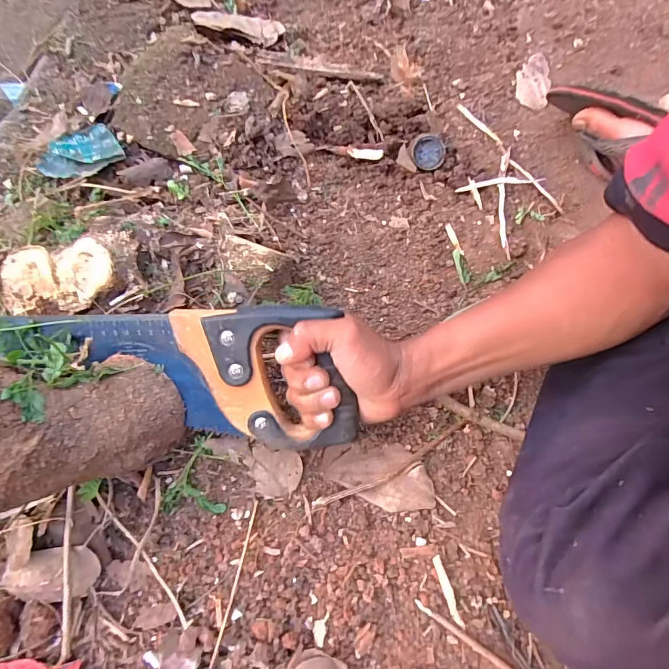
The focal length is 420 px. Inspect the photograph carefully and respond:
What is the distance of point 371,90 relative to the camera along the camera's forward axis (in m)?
0.52

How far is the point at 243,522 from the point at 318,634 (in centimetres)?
10.2

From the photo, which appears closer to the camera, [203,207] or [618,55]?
[203,207]

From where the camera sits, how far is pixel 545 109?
0.51 m

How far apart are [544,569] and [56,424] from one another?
1.015 ft

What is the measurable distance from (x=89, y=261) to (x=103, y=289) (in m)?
0.03

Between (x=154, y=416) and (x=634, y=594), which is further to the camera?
(x=154, y=416)

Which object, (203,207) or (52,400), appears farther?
(203,207)

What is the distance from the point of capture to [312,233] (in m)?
0.44

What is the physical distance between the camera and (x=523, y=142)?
19.50 inches

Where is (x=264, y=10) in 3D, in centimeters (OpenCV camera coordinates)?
(-9.8, -45.4, 58.8)

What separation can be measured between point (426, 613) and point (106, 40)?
0.74 m

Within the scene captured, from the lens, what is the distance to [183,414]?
0.33 meters

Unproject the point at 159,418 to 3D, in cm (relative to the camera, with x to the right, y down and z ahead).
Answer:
(-12.7, 6.1, 30.6)

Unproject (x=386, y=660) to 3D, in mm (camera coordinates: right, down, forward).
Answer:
(39, 245, 316)

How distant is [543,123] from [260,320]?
0.44 meters

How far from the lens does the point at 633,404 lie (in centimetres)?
29.9

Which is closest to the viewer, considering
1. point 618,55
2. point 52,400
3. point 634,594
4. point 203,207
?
point 634,594

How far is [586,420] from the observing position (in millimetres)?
308

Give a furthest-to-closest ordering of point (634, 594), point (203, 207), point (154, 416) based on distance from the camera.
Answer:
point (203, 207) → point (154, 416) → point (634, 594)

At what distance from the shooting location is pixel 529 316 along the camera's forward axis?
0.32m

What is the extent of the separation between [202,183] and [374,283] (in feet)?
0.73

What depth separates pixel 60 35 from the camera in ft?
1.80
